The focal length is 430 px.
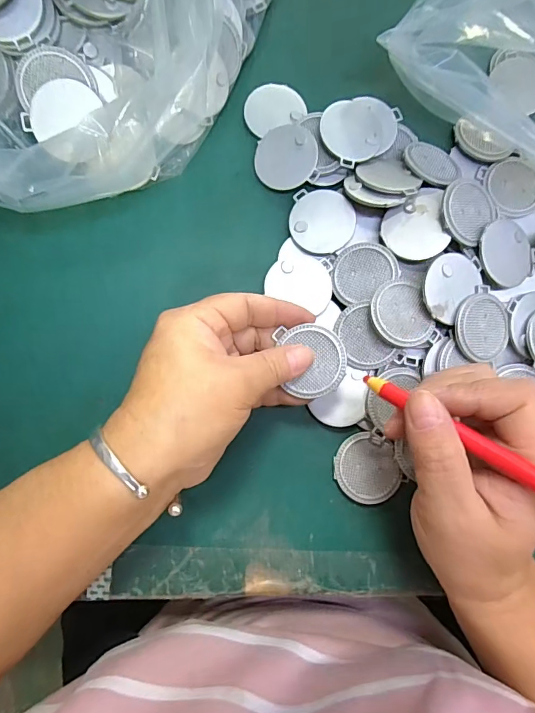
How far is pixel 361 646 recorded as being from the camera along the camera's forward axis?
9.22 inches

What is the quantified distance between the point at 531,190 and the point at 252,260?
19.2cm

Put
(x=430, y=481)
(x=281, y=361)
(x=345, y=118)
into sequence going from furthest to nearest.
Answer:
(x=345, y=118)
(x=281, y=361)
(x=430, y=481)

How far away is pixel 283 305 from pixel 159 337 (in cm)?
7.1

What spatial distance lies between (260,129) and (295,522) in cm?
25.0

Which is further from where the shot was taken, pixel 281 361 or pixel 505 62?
pixel 505 62

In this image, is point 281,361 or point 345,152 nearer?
point 281,361

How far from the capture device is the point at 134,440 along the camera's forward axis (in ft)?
0.612

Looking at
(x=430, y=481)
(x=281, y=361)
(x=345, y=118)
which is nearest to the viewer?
(x=430, y=481)

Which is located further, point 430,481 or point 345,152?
point 345,152

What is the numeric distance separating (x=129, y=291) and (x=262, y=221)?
9.6cm

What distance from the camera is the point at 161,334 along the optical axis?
208 mm

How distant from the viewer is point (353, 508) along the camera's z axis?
0.258 m

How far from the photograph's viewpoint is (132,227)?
0.273m

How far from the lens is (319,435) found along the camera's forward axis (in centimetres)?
26.2

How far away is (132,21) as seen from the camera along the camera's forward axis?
9.33 inches

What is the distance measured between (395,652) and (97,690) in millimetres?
147

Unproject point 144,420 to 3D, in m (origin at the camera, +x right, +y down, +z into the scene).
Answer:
(-0.053, 0.028, 0.186)

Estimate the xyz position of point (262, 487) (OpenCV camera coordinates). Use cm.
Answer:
(-0.3, 7.8, 25.8)

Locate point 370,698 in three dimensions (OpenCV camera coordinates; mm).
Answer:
(45, 151, 190)

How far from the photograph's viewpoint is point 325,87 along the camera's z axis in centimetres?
29.6

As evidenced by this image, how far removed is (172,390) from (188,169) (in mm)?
165

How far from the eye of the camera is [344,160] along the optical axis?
0.895ft
